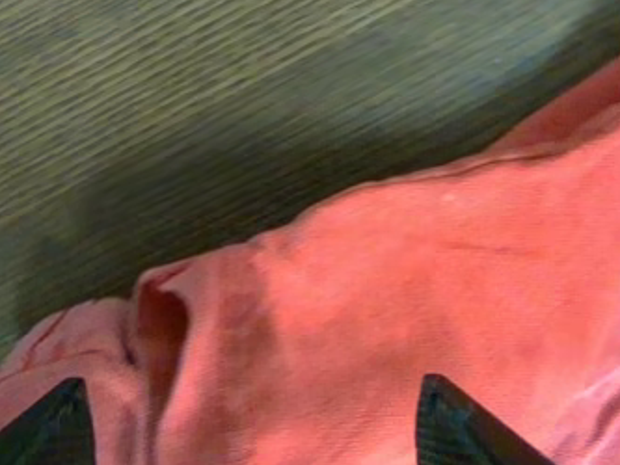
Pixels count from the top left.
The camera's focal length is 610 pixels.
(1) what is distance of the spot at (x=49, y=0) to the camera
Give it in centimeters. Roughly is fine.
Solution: 16 centimeters.
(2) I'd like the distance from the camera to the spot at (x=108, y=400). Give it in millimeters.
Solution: 120 millimeters.
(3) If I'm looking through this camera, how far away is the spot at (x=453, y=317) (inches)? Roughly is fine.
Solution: 6 inches.
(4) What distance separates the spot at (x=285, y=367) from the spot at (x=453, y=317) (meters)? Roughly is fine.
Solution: 0.04 meters.
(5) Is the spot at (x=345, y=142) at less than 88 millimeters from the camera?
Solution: No.
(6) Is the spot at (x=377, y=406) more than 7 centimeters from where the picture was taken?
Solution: Yes.
